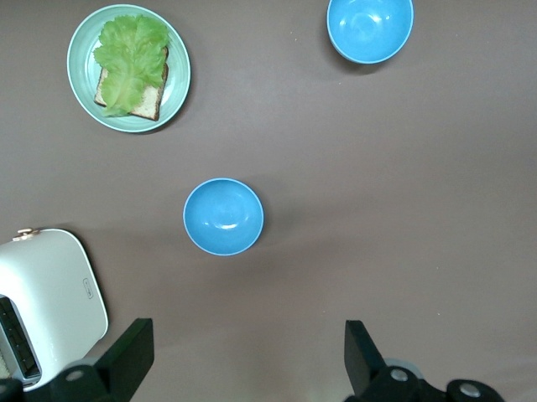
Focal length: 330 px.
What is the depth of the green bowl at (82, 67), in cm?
53.4
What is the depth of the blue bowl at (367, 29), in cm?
52.6
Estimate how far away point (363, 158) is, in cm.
59.1
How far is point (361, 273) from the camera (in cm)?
63.0
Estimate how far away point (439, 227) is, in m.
0.617
